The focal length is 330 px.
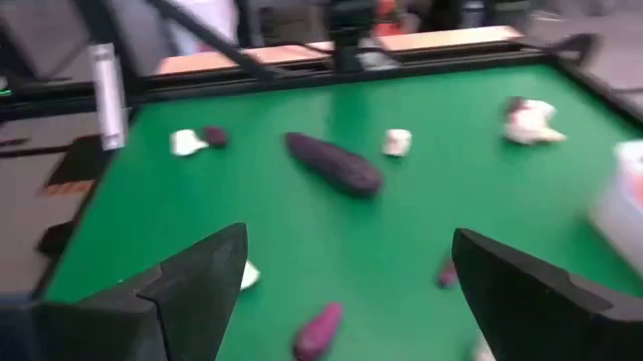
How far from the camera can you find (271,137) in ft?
1.53

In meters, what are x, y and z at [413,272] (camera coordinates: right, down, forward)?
(0.086, 0.086, 0.308)

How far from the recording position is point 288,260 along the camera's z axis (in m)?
0.32

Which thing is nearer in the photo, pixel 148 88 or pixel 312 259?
pixel 312 259

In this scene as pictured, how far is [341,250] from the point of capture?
32.9 cm

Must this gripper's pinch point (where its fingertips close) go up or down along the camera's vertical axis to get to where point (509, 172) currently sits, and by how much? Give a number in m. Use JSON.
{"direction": "up", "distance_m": 0.030}

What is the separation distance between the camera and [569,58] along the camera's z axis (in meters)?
0.56

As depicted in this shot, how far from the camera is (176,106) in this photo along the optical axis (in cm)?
54.2

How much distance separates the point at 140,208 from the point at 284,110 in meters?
0.25

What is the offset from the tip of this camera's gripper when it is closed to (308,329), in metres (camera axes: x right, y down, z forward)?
(-0.022, 0.097, 0.145)

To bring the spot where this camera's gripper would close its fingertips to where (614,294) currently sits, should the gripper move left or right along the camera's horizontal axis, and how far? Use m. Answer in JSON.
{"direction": "right", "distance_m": 0.048}

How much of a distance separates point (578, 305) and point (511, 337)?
0.91 inches

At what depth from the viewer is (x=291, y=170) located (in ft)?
1.36

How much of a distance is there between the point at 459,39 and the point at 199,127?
1.704 feet

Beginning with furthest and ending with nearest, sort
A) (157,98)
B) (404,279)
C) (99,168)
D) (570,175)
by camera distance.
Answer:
(157,98), (99,168), (570,175), (404,279)

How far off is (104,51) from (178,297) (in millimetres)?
568

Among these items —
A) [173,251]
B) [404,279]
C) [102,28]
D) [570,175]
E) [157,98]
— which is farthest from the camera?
[157,98]

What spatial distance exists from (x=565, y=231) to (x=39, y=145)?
262.2 centimetres

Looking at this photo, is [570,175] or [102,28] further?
[102,28]

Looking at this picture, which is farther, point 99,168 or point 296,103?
point 296,103

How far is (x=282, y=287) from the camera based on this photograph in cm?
30.3

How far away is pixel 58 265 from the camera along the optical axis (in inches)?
12.99

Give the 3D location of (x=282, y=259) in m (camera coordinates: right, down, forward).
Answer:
(-0.040, 0.077, 0.324)

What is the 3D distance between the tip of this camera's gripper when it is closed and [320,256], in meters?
0.22

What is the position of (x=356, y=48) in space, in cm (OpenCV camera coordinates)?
(5.5, -22.1, 53.6)

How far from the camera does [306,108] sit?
1.694 ft

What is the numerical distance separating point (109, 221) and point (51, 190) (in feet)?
5.83
